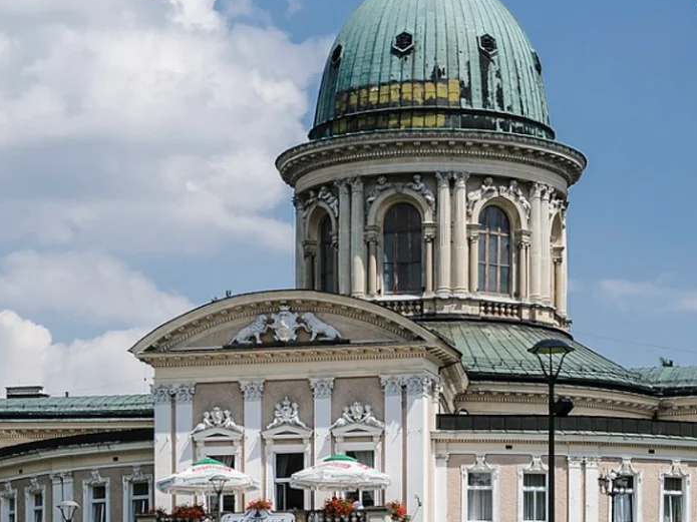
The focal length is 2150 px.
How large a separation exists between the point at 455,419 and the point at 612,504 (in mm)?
6225

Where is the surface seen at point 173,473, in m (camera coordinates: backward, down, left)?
(-74.54, 7.33, 6.01)

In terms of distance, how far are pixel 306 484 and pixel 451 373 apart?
1098cm

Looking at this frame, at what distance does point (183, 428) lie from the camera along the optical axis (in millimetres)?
75282

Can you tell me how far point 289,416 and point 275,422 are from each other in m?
0.54

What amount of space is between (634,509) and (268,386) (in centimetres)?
1378

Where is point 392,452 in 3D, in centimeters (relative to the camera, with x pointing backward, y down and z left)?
(-7389, 657, -151)

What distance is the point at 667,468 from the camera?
76.8 meters

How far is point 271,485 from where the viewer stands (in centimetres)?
7461

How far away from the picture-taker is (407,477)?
7381 centimetres

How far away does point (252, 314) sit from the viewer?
74995mm

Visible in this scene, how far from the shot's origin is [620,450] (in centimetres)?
7627

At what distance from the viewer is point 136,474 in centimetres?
7999

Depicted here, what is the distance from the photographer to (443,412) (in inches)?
3078

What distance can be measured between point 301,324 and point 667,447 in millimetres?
13985

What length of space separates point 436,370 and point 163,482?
11.0 m

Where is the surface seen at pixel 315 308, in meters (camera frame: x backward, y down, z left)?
(-74.66, 1.63, 1.14)

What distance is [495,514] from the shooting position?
2960 inches
